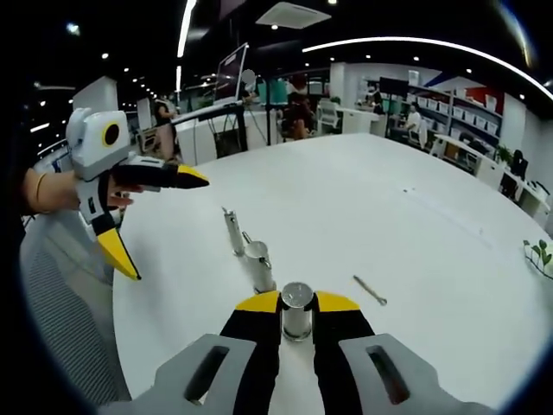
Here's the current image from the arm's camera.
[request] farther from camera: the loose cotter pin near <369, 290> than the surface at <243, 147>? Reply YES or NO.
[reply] NO
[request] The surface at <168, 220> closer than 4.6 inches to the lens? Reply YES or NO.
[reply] NO
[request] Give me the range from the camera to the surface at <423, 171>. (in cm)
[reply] Approximately 48.4 centimetres.
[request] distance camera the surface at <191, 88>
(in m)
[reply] Estimated at 3.750 metres.
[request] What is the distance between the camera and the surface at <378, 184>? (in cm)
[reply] The depth is 38.9 centimetres.
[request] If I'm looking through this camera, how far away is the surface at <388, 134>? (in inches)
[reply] Looks like 132.4 inches.
